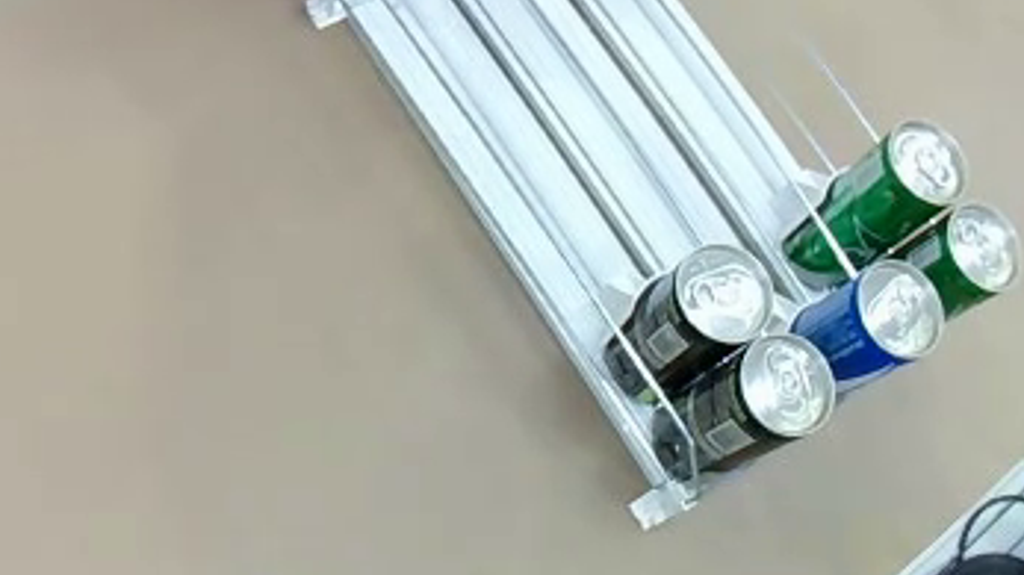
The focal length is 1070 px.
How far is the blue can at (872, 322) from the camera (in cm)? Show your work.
Actual span ~ 4.7 cm
Endpoints: (847, 283), (898, 363)
Span in the image = sqrt((898 - 847)**2 + (363 - 283)**2) = 95 px
Depth = focal length * actual span / span in the image = 1070 * 4.7 / 95 = 52.9 cm
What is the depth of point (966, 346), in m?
0.681
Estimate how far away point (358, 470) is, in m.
0.571
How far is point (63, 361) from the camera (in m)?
0.551
